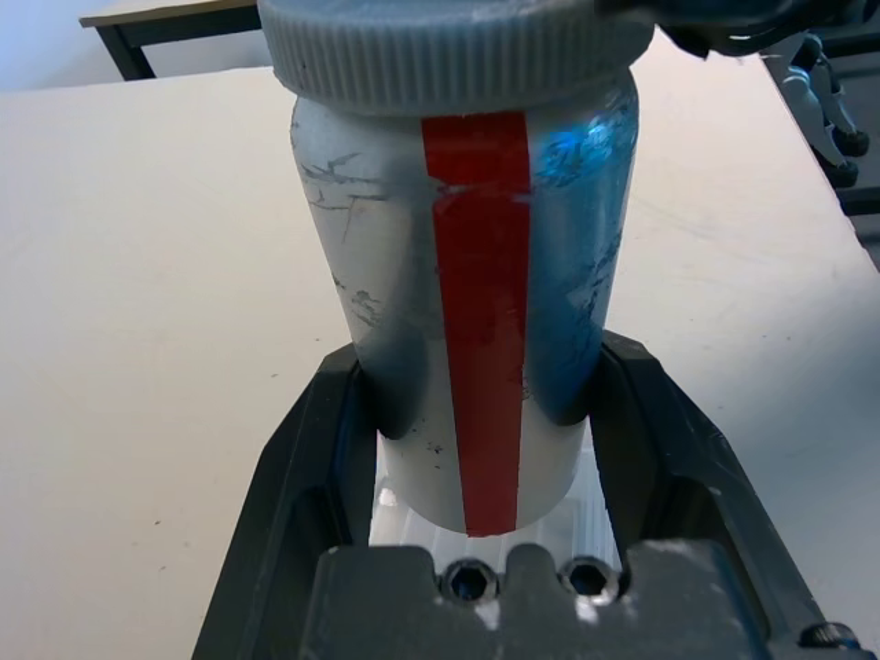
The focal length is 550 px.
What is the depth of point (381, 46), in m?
0.062
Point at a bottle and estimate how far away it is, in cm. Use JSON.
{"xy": [462, 129], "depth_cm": 6.7}
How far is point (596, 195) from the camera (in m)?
0.076
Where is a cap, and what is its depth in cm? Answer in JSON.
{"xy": [422, 58], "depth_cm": 6.2}
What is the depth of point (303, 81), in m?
0.071
